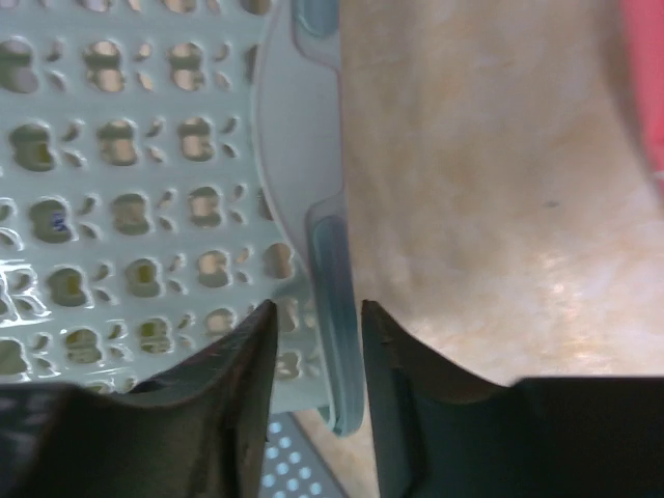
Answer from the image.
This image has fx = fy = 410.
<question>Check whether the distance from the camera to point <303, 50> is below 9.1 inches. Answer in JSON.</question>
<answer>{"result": true}</answer>
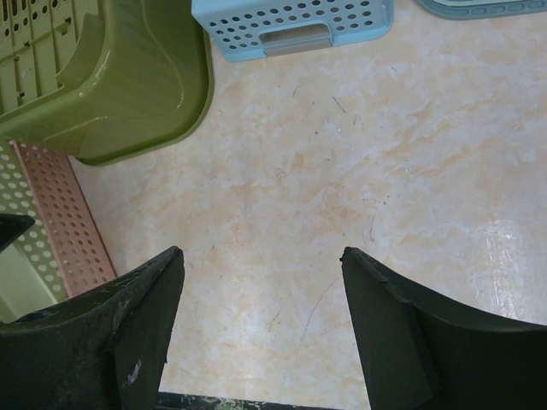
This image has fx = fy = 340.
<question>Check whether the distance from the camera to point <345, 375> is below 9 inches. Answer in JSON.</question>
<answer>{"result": false}</answer>
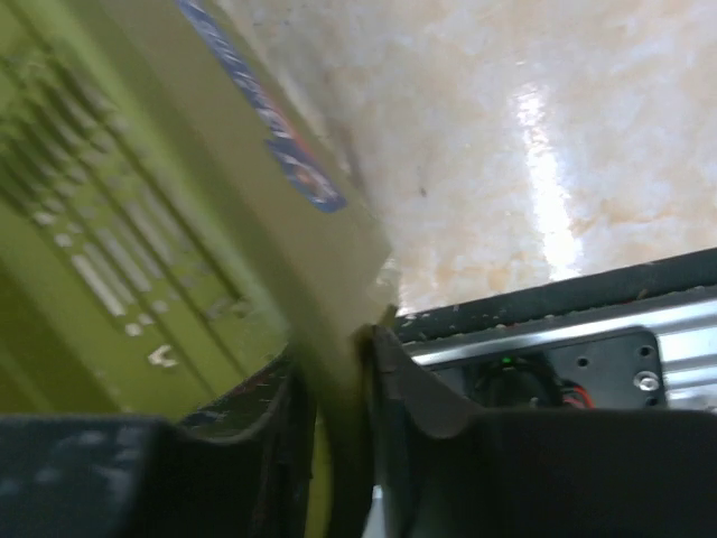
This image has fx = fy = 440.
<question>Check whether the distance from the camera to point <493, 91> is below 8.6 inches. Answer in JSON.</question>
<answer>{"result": false}</answer>
